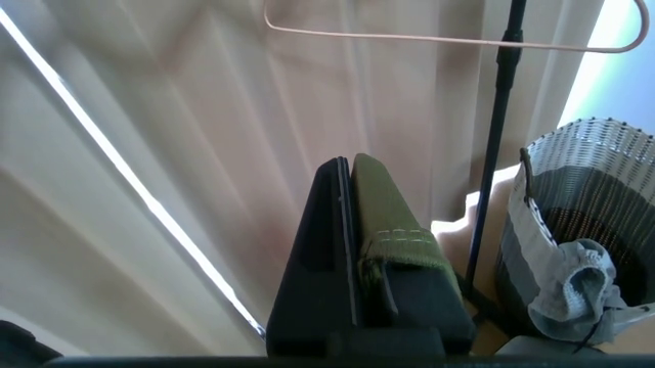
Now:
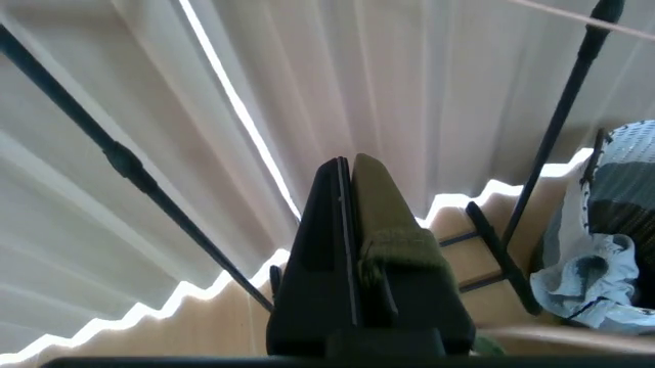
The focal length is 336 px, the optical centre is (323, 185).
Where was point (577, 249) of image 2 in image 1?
[557, 266]
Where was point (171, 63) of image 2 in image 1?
[56, 178]
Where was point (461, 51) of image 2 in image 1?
[382, 105]
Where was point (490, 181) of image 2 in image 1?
[431, 222]
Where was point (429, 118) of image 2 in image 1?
hidden
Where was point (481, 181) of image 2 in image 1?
[424, 224]
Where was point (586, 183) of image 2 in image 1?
[531, 199]
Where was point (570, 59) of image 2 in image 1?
[469, 97]
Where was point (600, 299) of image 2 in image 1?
[604, 310]
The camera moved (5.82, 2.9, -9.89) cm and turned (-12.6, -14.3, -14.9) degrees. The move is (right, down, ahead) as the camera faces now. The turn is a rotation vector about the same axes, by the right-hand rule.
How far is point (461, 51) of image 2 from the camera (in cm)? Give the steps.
Same point in image 1: (382, 105)
Lens distortion: small
With the camera's turn undone = (382, 105) rotated by (12.6, 14.3, 14.9) degrees = (516, 44)
Disparity in x = 516 - 461 = 55 px
Pixels from centre = 516 - 323 = 193 px
Depth = (focal length × move right - pixels from centre × move ahead) / disparity = (336 × 5.82 - 193 × (-9.89)) / 55 = (1955.52 - (-1908.77)) / 55 = 3864.29 / 55 = 70.3 cm
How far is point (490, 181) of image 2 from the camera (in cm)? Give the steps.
Same point in image 1: (431, 222)
Lens distortion: small
With the camera's turn undone = (431, 222) rotated by (12.6, 14.3, 14.9) degrees = (526, 190)
Disparity in x = 526 - 490 = 36 px
Pixels from centre = 526 - 323 = 203 px
Depth = (focal length × move right - pixels from centre × move ahead) / disparity = (336 × 5.82 - 203 × (-9.89)) / 36 = (1955.52 - (-2007.67)) / 36 = 3963.19 / 36 = 110.1 cm
